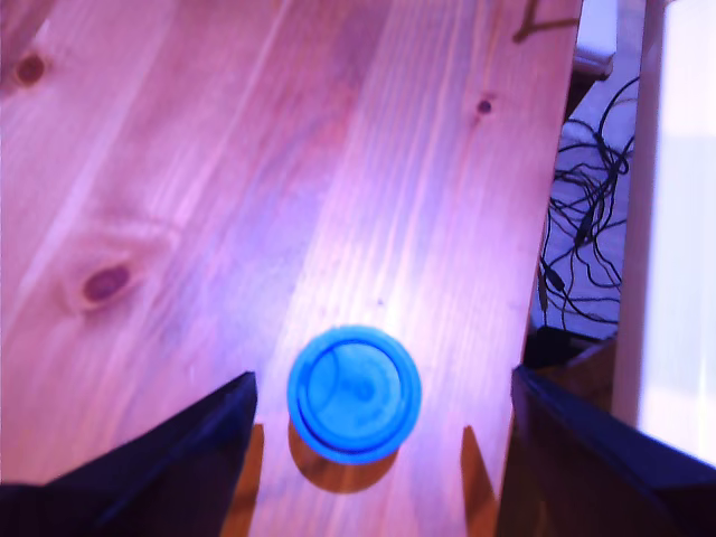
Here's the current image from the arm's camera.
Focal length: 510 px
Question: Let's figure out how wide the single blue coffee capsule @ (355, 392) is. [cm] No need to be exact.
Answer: Around 4 centimetres.

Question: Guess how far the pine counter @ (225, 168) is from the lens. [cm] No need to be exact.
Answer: Around 20 centimetres.

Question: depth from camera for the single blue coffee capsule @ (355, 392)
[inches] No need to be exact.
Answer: Around 5 inches.

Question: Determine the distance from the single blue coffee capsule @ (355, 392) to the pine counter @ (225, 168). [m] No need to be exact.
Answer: Around 0.11 metres.

